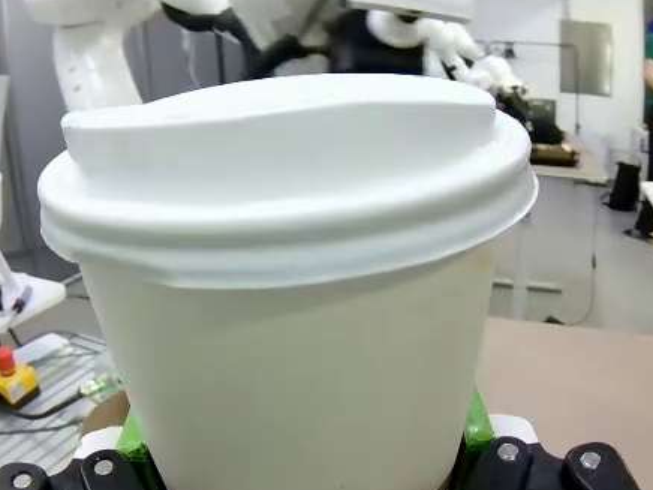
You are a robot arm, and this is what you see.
depth of the spot at pixel (32, 240) ... 3.38m
estimated depth of the held cup located at (289, 315) ... 0.07m
range to the spot at pixel (542, 245) ... 3.60m
the spot at pixel (264, 245) range from camera ... 0.06m
range to the spot at pixel (285, 309) ... 0.07m
